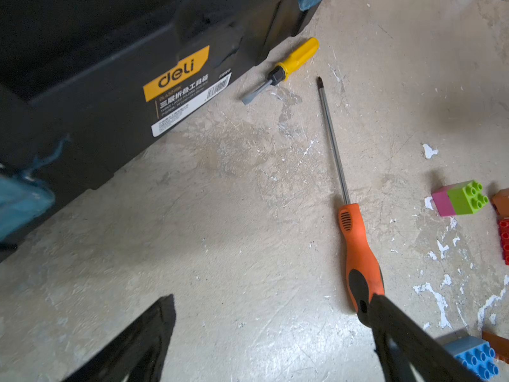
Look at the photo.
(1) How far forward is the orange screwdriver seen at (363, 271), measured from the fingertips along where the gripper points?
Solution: 8.3 centimetres
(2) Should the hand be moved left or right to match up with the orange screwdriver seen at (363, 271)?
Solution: right
